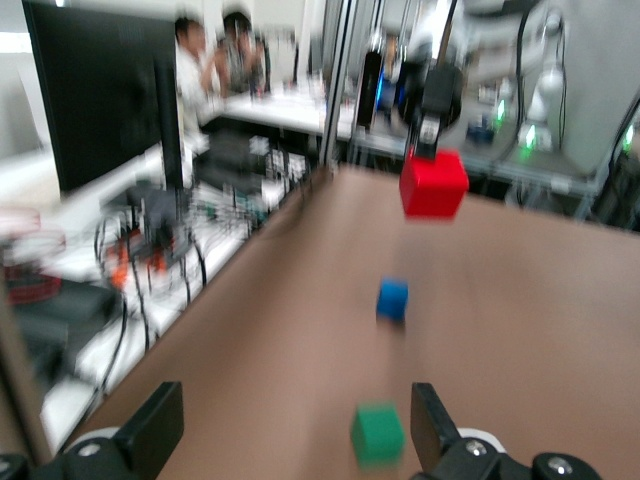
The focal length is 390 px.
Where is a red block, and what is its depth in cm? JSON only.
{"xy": [434, 185], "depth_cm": 40.0}
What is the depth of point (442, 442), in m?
0.113
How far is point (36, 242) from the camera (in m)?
0.740
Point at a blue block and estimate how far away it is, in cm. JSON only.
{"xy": [394, 290], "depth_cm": 68.5}
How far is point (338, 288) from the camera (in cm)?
76.7
